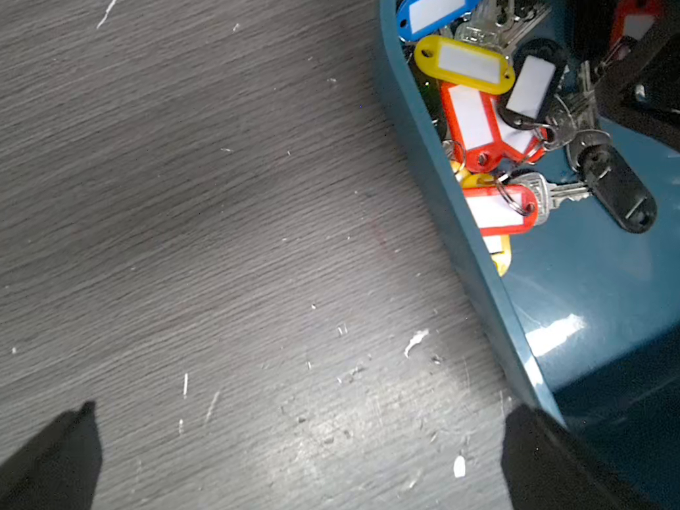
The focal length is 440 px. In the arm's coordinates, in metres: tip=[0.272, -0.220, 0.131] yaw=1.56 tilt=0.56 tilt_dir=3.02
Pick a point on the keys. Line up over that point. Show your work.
Keys: pixel (496, 95)
Going straight down, the gripper lands at: (275, 323)
Error right in the image: about 0.106 m
Error up in the image: about 0.102 m
Image right, in the arm's axes = (cos(yaw), sin(yaw)) = (cos(1.56), sin(1.56)) = (0.011, 1.000)
Image up, in the arm's axes = (-sin(yaw), cos(yaw)) = (-1.000, 0.011)
Move = error right * image right + error up * image up = 0.106 * (0.011, 1.000) + 0.102 * (-1.000, 0.011) = (-0.101, 0.107) m
Goal = tip + move = (0.272, -0.220) + (-0.101, 0.107) = (0.171, -0.113) m
Distance to move = sqrt((-0.101)^2 + 0.107^2) = 0.147 m
Already lined up (within 0.02 m)? 0.147 >= 0.02, so no
